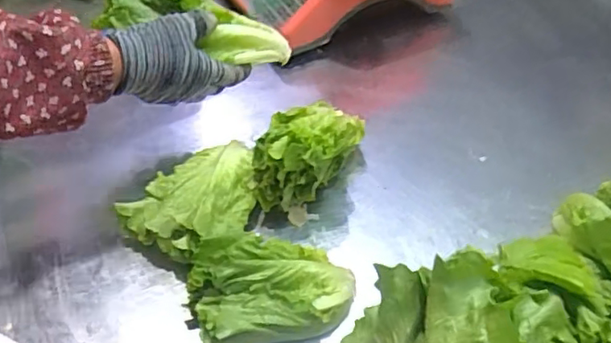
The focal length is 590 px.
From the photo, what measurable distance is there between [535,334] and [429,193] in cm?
36.1

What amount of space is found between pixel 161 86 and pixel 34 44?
0.422ft

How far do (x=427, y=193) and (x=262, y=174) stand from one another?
189mm

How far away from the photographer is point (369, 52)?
86.2 centimetres

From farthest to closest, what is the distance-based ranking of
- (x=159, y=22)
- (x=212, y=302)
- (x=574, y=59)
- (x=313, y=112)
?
(x=574, y=59)
(x=313, y=112)
(x=159, y=22)
(x=212, y=302)

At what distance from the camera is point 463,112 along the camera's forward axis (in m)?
0.762

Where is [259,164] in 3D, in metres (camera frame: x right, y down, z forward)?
(-0.046, -0.007, 0.589)

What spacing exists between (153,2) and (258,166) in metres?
0.198

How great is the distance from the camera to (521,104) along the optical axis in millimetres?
785

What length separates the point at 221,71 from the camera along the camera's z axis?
0.583m

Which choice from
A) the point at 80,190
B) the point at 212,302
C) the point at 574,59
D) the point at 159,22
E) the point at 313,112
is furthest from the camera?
the point at 574,59

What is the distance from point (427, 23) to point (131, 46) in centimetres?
47.8

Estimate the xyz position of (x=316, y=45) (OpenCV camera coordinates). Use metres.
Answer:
(0.015, -0.170, 0.791)

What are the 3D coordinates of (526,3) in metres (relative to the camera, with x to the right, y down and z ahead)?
(0.347, -0.265, 0.926)

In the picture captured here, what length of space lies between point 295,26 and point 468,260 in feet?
1.713

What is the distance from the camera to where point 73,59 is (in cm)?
47.0

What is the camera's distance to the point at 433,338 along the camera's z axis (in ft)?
0.928

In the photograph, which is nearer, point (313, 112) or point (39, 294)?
point (39, 294)

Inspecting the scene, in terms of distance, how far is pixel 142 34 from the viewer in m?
0.527

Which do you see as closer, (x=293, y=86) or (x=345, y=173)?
(x=345, y=173)

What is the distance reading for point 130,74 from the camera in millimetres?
529

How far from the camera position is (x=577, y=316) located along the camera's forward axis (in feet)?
1.494
